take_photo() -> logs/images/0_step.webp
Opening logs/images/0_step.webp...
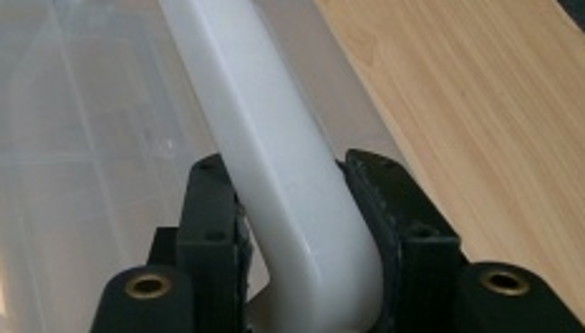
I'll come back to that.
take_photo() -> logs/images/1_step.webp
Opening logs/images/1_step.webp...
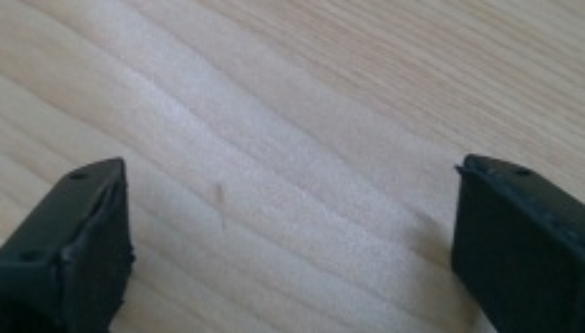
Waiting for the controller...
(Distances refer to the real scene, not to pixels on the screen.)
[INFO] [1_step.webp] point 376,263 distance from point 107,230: 5.4 cm
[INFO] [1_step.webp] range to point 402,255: 10.8 cm
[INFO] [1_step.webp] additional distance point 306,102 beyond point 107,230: 4.7 cm
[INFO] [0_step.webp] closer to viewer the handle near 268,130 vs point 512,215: The handle near 268,130
